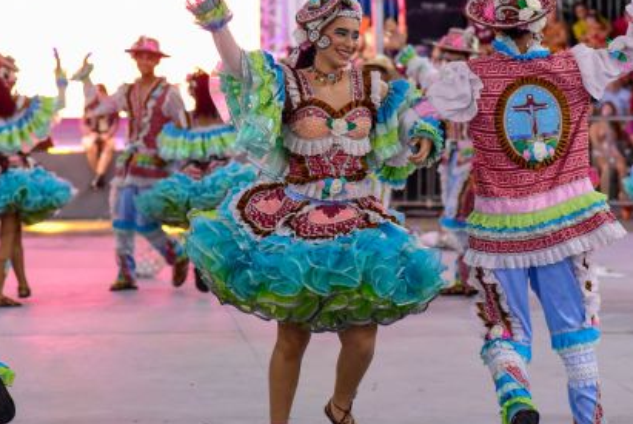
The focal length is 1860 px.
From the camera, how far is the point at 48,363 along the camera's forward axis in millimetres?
10128

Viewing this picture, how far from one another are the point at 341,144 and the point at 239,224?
0.49m

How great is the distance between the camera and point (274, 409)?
7.15 metres

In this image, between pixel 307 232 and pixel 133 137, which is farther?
pixel 133 137

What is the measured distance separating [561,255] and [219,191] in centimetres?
639

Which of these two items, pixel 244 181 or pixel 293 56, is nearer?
pixel 293 56

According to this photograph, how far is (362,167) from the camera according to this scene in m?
7.11

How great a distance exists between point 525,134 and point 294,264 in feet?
3.41

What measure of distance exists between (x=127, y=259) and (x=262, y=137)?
22.9 feet

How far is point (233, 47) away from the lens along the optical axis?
6962 mm

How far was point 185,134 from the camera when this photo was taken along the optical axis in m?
13.2

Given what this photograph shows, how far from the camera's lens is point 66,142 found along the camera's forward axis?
22.7 m

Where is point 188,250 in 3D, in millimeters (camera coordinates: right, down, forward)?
(-491, 148, 7147)

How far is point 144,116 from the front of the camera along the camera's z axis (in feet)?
44.0

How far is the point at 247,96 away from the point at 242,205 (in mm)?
416

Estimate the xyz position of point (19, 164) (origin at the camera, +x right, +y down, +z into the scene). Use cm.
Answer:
(-205, -33, 1287)

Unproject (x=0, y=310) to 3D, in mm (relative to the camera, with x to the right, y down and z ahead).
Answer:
(-2152, 672, 12722)

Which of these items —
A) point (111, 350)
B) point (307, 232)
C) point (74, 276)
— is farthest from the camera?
point (74, 276)

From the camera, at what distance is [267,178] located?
285 inches

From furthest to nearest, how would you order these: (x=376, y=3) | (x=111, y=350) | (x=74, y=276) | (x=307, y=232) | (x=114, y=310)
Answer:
(x=376, y=3) > (x=74, y=276) > (x=114, y=310) > (x=111, y=350) > (x=307, y=232)

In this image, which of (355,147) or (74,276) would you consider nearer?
(355,147)

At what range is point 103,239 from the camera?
60.9ft

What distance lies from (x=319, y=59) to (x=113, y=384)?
110 inches
